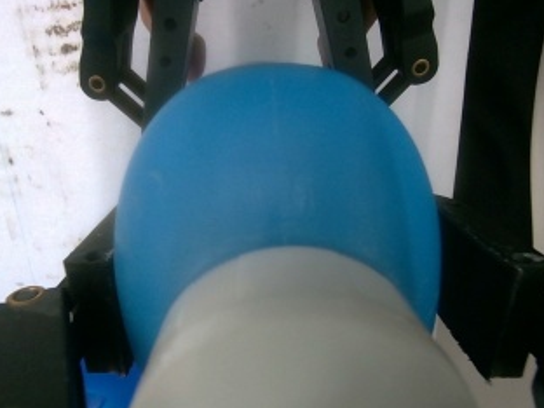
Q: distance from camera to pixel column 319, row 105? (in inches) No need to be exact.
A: 3 inches
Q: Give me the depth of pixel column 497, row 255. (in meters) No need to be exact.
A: 0.08 meters
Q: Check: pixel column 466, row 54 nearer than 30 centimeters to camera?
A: Yes
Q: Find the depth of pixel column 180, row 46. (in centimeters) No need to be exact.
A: 10 centimeters
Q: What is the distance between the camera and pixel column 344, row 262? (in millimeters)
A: 64 millimeters
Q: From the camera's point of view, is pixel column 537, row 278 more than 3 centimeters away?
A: Yes
